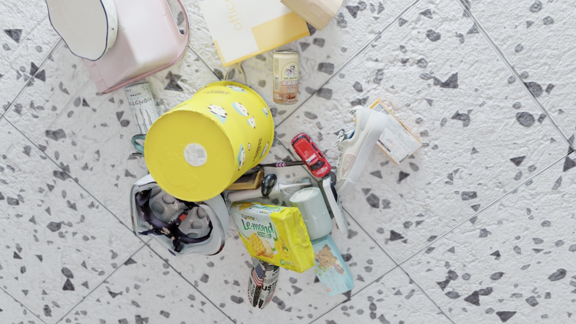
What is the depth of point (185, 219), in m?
0.956
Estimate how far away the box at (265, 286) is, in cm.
115.1
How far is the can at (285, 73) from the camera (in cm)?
93.2
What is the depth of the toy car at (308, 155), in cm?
99.8
